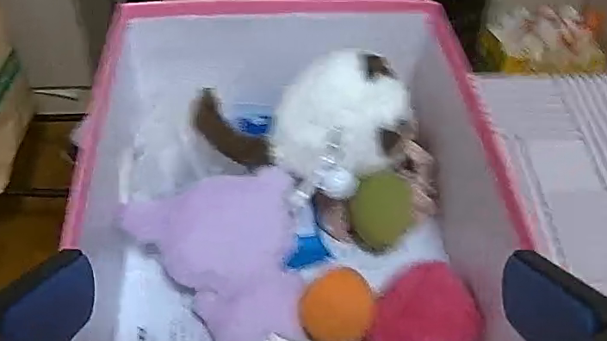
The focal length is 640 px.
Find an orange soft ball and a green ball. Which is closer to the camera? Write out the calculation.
Orange soft ball: at (335, 303), depth ≈ 32.8 cm
Green ball: at (382, 206), depth ≈ 37.5 cm
Depths: 32.8 < 37.5
Closer to the camera: orange soft ball
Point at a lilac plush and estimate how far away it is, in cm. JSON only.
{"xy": [225, 237], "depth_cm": 33.6}
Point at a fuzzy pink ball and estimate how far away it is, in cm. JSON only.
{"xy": [425, 311], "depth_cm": 32.2}
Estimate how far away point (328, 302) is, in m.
0.328
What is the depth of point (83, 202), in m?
0.290
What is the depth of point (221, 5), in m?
0.405
